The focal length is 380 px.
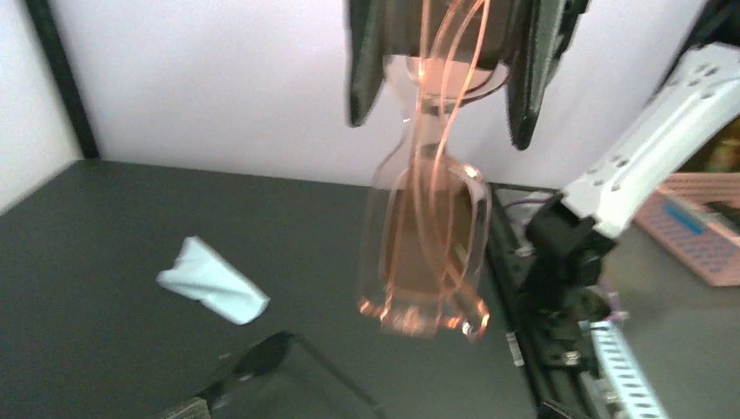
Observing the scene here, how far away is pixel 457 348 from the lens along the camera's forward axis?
0.436 meters

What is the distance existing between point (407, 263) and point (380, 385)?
299mm

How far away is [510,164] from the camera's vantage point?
757 millimetres

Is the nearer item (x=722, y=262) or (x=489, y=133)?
(x=722, y=262)

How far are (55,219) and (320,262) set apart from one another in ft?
1.264

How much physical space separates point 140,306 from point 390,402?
11.90 inches

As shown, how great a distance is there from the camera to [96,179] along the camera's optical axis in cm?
62.4

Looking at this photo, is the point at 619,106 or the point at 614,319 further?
the point at 619,106

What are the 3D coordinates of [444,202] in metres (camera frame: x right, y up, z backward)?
(0.024, 0.003, -0.130)

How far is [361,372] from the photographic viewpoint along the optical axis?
0.398 meters

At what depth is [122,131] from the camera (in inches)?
27.44

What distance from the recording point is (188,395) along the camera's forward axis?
1.177 ft

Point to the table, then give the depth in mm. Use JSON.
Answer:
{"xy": [105, 227], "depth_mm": 533}

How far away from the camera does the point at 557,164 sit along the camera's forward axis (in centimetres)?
75.5

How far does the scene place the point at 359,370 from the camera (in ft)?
1.313

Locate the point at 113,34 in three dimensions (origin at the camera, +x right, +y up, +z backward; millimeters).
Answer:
(-415, 285, -601)

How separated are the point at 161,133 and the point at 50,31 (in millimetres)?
210

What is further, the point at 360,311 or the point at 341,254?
the point at 341,254
